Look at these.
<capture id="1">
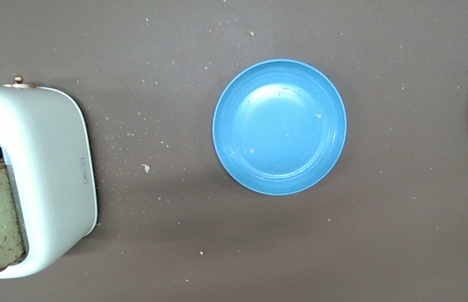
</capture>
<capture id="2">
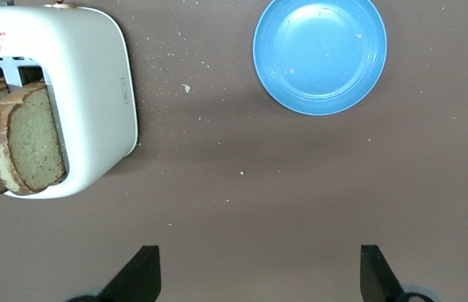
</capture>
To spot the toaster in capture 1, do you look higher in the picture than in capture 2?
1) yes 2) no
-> 2) no
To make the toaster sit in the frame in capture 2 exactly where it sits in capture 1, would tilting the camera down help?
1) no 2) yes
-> 1) no
